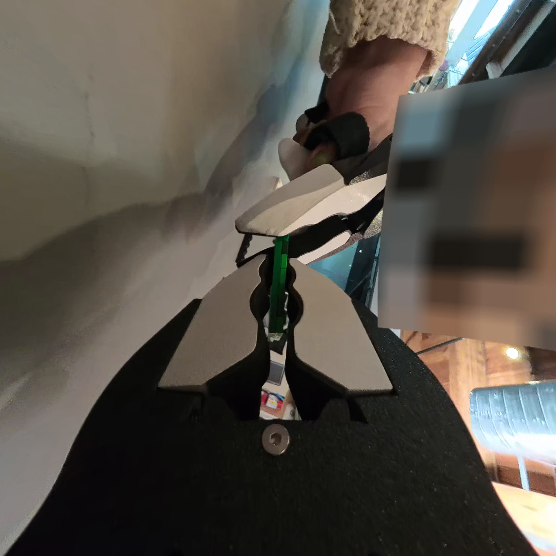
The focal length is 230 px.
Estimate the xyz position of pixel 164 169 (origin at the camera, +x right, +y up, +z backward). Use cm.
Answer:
(-4.2, 4.0, -8.6)

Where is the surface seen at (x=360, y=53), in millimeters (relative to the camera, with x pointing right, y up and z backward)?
(57, 157, -163)

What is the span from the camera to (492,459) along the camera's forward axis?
240.5 cm

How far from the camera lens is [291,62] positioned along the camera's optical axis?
0.518ft

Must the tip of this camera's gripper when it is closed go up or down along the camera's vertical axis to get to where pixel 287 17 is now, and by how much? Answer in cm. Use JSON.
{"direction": "up", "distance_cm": 13.2}

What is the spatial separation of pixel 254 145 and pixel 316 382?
0.494 ft

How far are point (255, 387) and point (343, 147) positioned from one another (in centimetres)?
12.5

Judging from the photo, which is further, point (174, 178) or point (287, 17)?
point (287, 17)

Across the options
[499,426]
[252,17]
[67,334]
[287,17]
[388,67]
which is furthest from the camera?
[499,426]

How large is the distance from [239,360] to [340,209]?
0.104 m

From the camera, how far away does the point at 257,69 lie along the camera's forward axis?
119mm

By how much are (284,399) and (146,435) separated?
2564 millimetres

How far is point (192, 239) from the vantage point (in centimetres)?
12.7

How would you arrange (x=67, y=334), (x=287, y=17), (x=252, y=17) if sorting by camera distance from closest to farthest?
(x=67, y=334) < (x=252, y=17) < (x=287, y=17)

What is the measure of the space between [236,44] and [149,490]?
144 mm

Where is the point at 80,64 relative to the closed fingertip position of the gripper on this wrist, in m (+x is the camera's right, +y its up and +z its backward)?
(-0.042, 0.036, 0.094)

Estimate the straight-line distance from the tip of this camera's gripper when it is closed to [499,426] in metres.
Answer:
2.555

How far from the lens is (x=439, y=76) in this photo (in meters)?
4.894

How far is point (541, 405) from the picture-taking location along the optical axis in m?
1.533

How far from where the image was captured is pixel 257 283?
0.103 metres

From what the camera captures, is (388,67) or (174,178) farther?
(388,67)

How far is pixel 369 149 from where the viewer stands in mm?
148

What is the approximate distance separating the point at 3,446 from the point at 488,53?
692.1 centimetres

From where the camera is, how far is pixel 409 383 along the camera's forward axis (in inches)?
2.54

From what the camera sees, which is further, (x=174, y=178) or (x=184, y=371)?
(x=174, y=178)

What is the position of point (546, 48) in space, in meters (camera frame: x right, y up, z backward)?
(3.550, 3.030, -3.084)

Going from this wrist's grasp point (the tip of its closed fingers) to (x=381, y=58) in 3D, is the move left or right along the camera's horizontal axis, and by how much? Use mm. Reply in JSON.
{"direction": "right", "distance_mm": 69}
